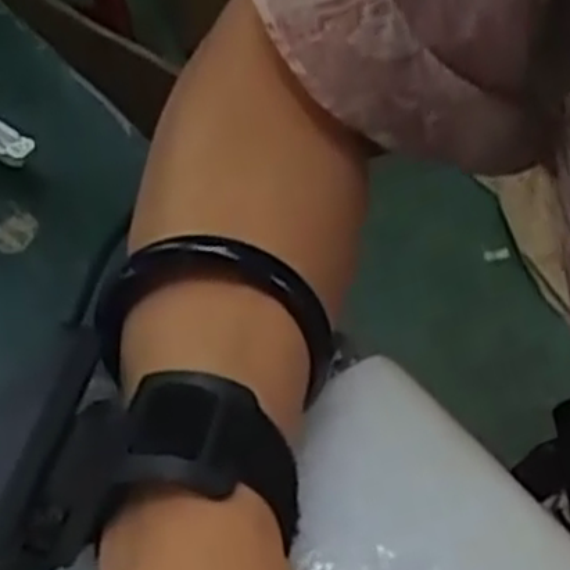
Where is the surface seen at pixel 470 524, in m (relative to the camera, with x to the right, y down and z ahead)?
(0.056, 0.073, 0.301)

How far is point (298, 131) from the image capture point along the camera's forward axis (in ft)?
1.110

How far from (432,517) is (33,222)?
180 mm

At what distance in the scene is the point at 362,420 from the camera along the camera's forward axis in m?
0.319

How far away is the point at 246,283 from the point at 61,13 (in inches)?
19.59

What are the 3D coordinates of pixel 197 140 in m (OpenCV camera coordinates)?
(-0.030, -0.048, 0.344)

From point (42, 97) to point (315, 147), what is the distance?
0.131 meters

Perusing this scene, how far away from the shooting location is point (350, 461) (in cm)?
31.0

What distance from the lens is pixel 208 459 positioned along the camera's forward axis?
0.794 feet

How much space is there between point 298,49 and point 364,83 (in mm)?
23

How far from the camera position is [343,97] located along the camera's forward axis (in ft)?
1.040

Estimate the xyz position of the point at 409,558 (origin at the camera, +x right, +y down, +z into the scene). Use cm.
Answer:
(3.7, 8.0, 29.2)

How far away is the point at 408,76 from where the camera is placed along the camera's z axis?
314mm

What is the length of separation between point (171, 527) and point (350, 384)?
0.104 metres

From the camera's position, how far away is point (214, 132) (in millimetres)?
344

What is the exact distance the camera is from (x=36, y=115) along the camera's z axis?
1.303 feet

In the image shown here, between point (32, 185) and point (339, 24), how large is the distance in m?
0.135

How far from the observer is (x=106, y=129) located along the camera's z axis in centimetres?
39.0
